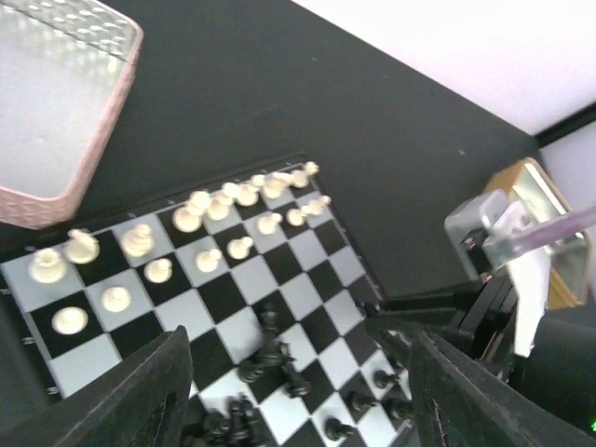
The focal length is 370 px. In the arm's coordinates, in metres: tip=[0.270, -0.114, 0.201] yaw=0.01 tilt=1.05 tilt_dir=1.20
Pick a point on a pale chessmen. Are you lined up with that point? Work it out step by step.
Pale chessmen: at (48, 267)
Spot straight below the gripper: (152, 389)
Offset right in the image ≈ -0.073 m
Offset up in the image ≈ 0.062 m
Image right, in the arm's axes = (cos(yaw), sin(yaw)) = (cos(0.01), sin(0.01)) = (1.000, 0.010)
Image up, in the arm's axes = (-sin(yaw), cos(yaw)) = (-0.010, 1.000)
Move = offset right * image right + offset up * image up = -0.073 * (1.000, 0.010) + 0.062 * (-0.010, 1.000) = (-0.074, 0.061) m
New position = tip + move = (0.270, -0.114) + (-0.074, 0.061) = (0.196, -0.053) m
Distance to move = sqrt((-0.074)^2 + 0.061^2) = 0.096 m
Lined up (within 0.02 m)? 0.096 >= 0.02, so no
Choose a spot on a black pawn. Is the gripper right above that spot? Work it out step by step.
Black pawn: at (336, 430)
Spot straight below the gripper: (152, 389)
Offset right in the image ≈ 0.137 m
Offset up in the image ≈ -0.023 m
Image right, in the arm's axes = (cos(yaw), sin(yaw)) = (cos(0.01), sin(0.01)) = (1.000, 0.010)
Image up, in the arm's axes = (-sin(yaw), cos(yaw)) = (-0.010, 1.000)
Move = offset right * image right + offset up * image up = 0.137 * (1.000, 0.010) + (-0.023) * (-0.010, 1.000) = (0.137, -0.022) m
New position = tip + move = (0.270, -0.114) + (0.137, -0.022) = (0.407, -0.136) m
Distance to move = sqrt(0.137^2 + (-0.022)^2) = 0.139 m
Lined up (within 0.02 m)? 0.139 >= 0.02, so no
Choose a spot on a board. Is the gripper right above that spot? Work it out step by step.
Board: at (307, 269)
Spot straight below the gripper: (152, 389)
Offset right in the image ≈ 0.113 m
Offset up in the image ≈ 0.104 m
Image right, in the arm's axes = (cos(yaw), sin(yaw)) = (cos(0.01), sin(0.01)) = (1.000, 0.010)
Image up, in the arm's axes = (-sin(yaw), cos(yaw)) = (-0.010, 1.000)
Move = offset right * image right + offset up * image up = 0.113 * (1.000, 0.010) + 0.104 * (-0.010, 1.000) = (0.112, 0.105) m
New position = tip + move = (0.270, -0.114) + (0.112, 0.105) = (0.382, -0.009) m
Distance to move = sqrt(0.112^2 + 0.105^2) = 0.154 m
Lined up (within 0.02 m)? 0.154 >= 0.02, so no
